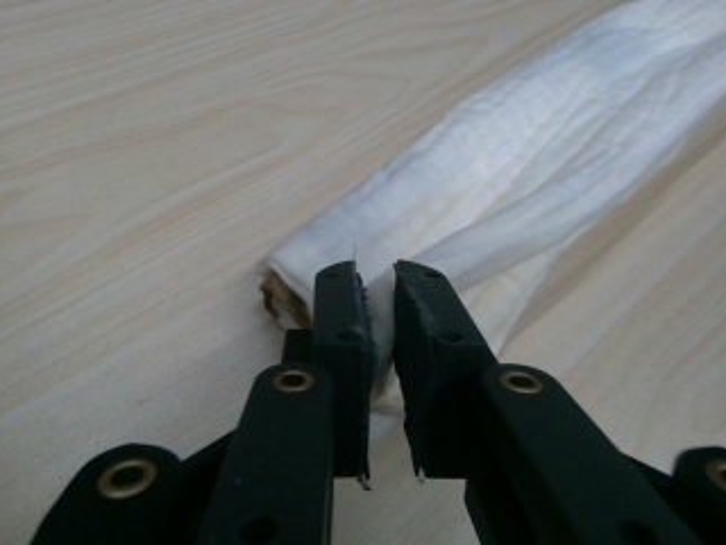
<question>Is the spot at (591, 35) nearer the camera than the cloth at (534, 160), or is it the reverse?</question>
<answer>the cloth at (534, 160)</answer>
<question>What's the distance to the spot at (477, 403) from the camera position in millimeters?</question>
<answer>73 millimetres</answer>
<question>From where the camera stands, is the spot at (647, 239) or the spot at (370, 496) closer?</question>
<answer>the spot at (370, 496)</answer>
<question>Can you tell how far the spot at (561, 332) is from the camera in millimeters?</question>
<answer>157 millimetres</answer>
